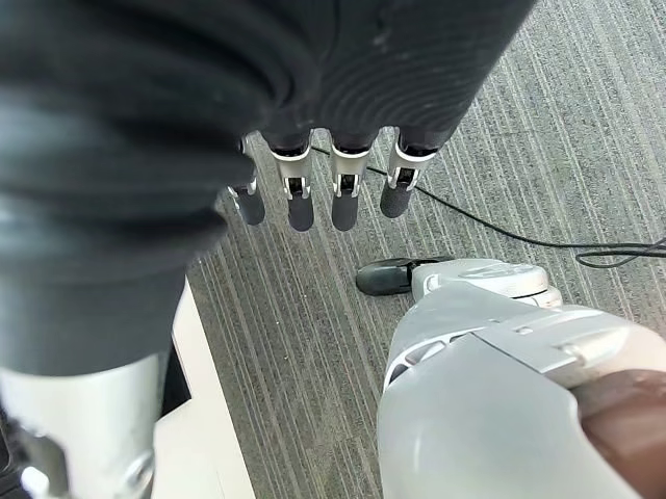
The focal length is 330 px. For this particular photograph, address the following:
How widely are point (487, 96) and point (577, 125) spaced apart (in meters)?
0.16

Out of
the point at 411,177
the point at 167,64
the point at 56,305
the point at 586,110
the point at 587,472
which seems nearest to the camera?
the point at 167,64

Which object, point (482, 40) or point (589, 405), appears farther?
point (589, 405)

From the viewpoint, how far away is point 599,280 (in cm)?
60.1

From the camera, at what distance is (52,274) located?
0.06 meters

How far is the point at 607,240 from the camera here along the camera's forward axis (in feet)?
1.94

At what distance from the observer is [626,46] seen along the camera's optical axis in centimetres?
56.0

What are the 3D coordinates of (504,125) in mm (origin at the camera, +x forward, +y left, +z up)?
(612, -348, 262)

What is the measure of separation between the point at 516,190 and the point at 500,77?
0.692ft

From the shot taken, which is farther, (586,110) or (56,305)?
(586,110)

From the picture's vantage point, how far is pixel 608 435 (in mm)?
117

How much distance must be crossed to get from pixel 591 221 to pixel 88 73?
76.5 cm

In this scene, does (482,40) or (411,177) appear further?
(411,177)

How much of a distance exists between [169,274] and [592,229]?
74.9cm

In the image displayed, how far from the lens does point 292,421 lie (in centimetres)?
75.5

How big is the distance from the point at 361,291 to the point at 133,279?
24.37 inches

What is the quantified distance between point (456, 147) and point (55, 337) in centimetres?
69.2

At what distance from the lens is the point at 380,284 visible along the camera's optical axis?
63.4 cm

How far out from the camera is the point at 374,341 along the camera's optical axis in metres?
0.69

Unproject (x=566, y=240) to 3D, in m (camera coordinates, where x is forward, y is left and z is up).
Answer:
(0.607, -0.461, 0.047)

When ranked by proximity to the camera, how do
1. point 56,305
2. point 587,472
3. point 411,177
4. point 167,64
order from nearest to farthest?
point 167,64 → point 56,305 → point 587,472 → point 411,177

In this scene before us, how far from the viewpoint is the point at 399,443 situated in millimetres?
153

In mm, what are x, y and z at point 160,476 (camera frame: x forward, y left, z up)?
(503, 239, -323)
